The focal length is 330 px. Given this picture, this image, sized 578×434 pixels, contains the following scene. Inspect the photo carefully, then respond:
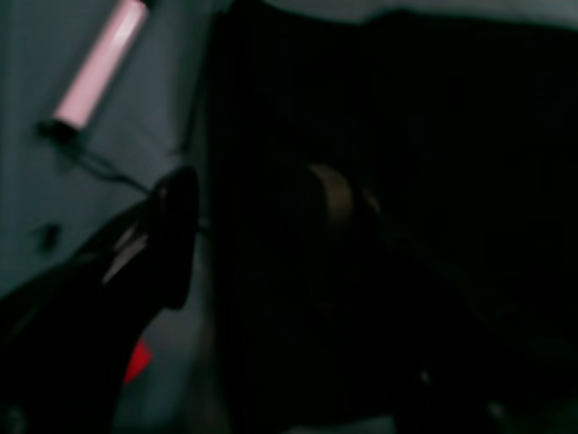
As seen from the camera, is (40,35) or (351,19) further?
(351,19)

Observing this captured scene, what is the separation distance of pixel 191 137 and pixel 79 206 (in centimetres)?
8.6

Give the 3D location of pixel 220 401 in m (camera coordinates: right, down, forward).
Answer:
(-0.042, 0.113, 0.195)

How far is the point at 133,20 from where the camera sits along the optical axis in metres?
0.220

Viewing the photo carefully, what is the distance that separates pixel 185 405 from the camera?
0.627ft

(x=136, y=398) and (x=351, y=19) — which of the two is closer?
(x=136, y=398)

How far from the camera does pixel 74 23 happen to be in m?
0.222

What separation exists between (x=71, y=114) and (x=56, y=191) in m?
0.050

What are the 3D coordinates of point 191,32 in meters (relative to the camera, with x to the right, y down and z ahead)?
(-0.073, -0.137, 0.239)

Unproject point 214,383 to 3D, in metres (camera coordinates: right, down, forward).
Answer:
(-0.046, 0.102, 0.196)

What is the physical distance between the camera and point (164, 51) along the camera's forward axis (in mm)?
232

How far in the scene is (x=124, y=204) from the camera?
20.6 cm

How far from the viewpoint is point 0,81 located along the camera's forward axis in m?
0.204

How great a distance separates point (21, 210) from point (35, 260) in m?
0.033

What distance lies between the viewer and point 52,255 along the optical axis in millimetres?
192

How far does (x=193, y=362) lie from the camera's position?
0.196 m

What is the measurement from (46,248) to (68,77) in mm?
119

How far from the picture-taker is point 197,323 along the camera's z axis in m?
0.201

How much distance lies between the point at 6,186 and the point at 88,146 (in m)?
0.056

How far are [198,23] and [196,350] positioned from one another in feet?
0.763

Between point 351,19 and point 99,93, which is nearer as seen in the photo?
point 99,93
